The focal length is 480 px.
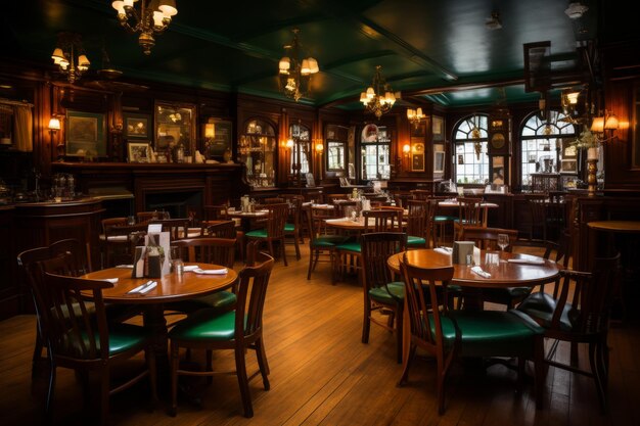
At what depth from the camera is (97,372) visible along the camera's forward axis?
360cm

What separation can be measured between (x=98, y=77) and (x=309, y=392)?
21.7ft

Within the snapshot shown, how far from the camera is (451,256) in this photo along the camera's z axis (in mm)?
3873

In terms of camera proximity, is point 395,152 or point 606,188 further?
point 395,152

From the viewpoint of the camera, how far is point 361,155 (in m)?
14.2

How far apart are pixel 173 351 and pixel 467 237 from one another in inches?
112

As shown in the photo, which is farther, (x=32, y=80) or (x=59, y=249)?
(x=32, y=80)

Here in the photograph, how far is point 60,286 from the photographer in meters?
2.62

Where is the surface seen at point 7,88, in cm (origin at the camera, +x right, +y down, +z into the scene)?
(-446, -178, 680)

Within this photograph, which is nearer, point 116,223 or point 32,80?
point 116,223

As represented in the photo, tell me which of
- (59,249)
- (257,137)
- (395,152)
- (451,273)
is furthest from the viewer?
(395,152)

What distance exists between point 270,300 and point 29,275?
3.07 m

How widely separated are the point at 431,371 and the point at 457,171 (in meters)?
10.4

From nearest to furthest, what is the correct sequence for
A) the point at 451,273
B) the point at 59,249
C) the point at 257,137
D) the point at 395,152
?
the point at 451,273 → the point at 59,249 → the point at 257,137 → the point at 395,152

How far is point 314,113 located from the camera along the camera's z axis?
12.8 metres

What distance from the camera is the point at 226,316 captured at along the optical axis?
3.22 m

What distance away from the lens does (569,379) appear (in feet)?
11.4

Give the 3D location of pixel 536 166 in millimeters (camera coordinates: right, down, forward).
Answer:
(5437, -1182, 11977)

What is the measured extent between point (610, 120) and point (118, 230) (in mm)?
5591

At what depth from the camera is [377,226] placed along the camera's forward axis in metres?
5.95

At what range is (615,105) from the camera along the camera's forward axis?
5629 millimetres

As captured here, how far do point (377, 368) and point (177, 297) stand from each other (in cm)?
168

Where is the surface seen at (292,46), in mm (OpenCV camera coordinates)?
(-385, -2367, 6766)
